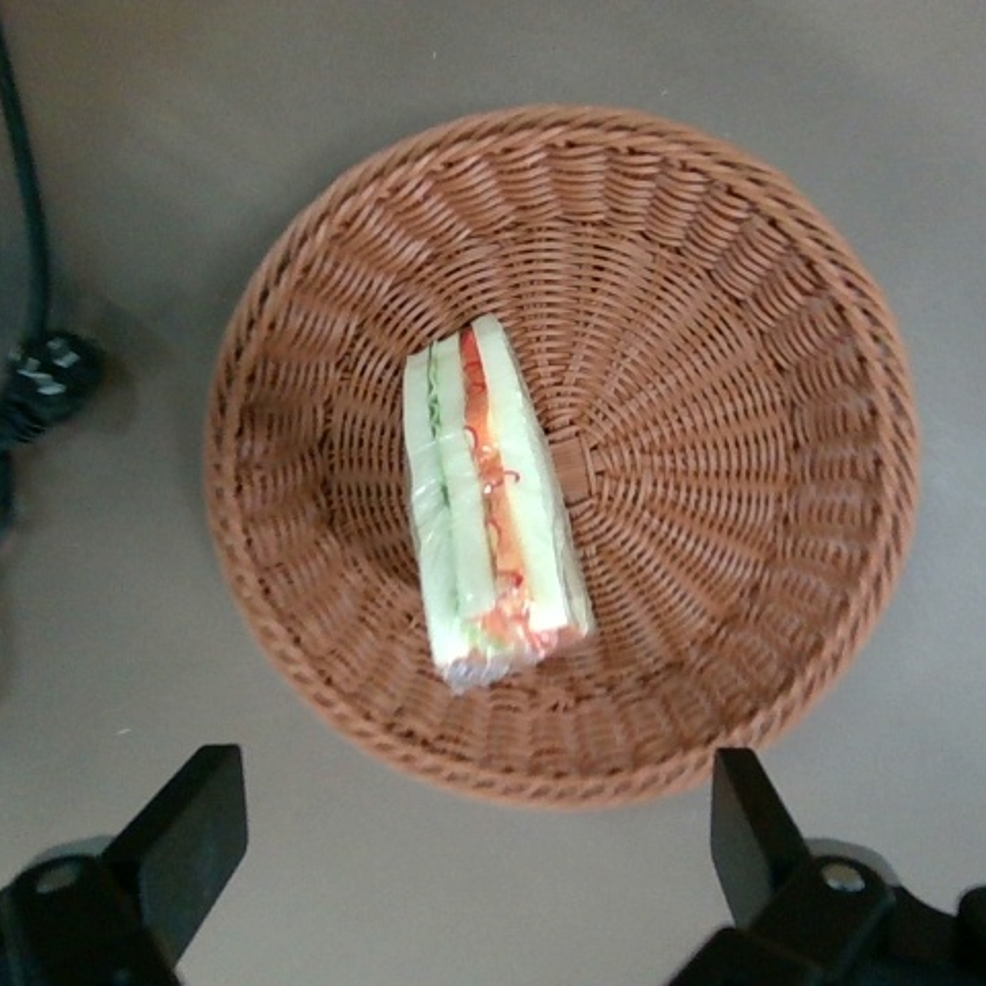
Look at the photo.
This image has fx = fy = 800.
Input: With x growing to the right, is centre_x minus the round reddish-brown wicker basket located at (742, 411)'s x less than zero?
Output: yes
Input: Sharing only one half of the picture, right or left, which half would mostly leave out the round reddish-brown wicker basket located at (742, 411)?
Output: left
